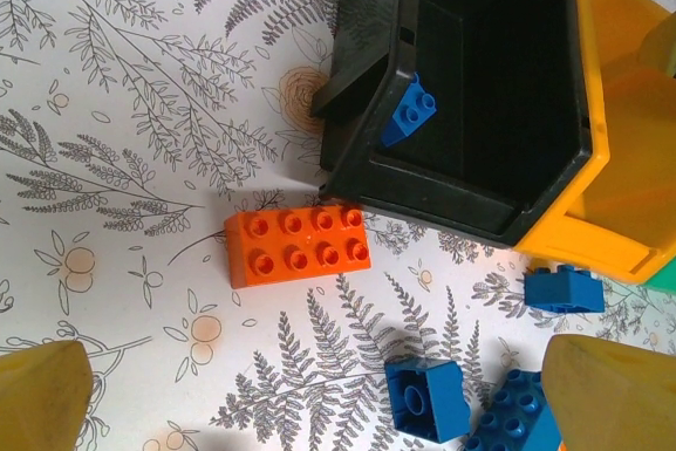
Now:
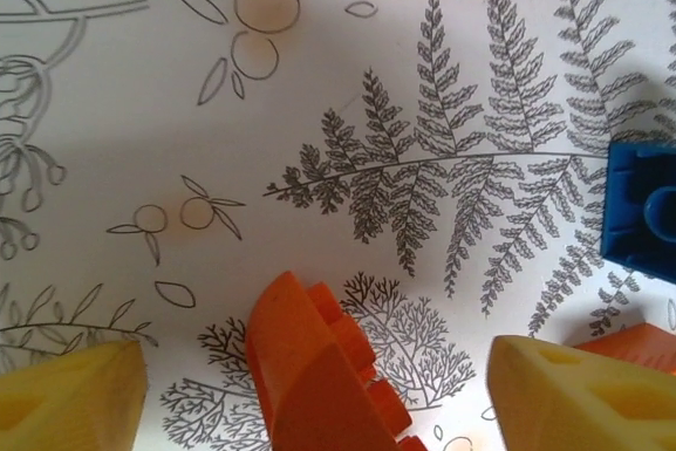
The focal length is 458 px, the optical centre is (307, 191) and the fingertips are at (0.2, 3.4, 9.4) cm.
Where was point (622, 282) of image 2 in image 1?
[412, 443]
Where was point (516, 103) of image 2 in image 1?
[331, 353]
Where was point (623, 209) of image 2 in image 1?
[399, 399]
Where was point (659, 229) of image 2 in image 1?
[411, 408]
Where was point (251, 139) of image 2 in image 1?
[201, 395]
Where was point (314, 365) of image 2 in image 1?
out of view
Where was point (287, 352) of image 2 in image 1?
out of view
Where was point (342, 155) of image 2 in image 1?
[247, 395]
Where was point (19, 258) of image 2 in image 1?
out of view
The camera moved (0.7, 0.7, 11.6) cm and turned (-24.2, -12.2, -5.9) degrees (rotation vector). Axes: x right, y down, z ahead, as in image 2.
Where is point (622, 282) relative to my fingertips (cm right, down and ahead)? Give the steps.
Same point in image 1: (412, 443)
Lens distortion: small
Without the rotation = (412, 443) rotated by (24.2, 12.2, 5.9) degrees = (485, 249)
Parallax in x = 485 - 622 = -137 px
Pixels from centre = 485 - 307 = 178 px
Depth = (focal length * move right - pixels from centre * move ahead) / parallax = (458 * 0.7 - 178 * 11.6) / (-137) = (320.6 - 2064.8) / (-137) = -1744.2 / (-137) = 12.7 cm
Right of the camera ≈ 8.9 cm
Down from the camera ≈ 2.6 cm
Offset = (right, down, depth) - fingertips = (8.9, 2.6, 12.7) - (0.2, 3.4, 9.4) = (8.7, -0.8, 3.3) cm
Would the fingertips close on that exact spot? no
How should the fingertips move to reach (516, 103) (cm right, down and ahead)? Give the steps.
Same point in image 1: (331, 353)
Lens distortion: small
Without the rotation = (331, 353) rotated by (24.2, 12.2, 5.9) degrees = (422, 161)
Parallax in x = 422 - 516 = -94 px
Pixels from centre = 422 - 307 = 115 px
Depth = (focal length * move right - pixels from centre * move ahead) / parallax = (458 * 0.7 - 115 * 11.6) / (-94) = (320.6 - 1334) / (-94) = -1013.4 / (-94) = 10.8 cm
Right of the camera = (x - centre x) * depth / focal length = (516 - 307) * 10.8 / 458 = 4.9 cm
Down from the camera = (y - centre y) * depth / focal length = (103 - 191) * 10.8 / 458 = -2.1 cm
Offset = (right, down, depth) - fingertips = (4.9, -2.1, 10.8) - (0.2, 3.4, 9.4) = (4.7, -5.5, 1.4) cm
Would the fingertips close on that exact spot? no
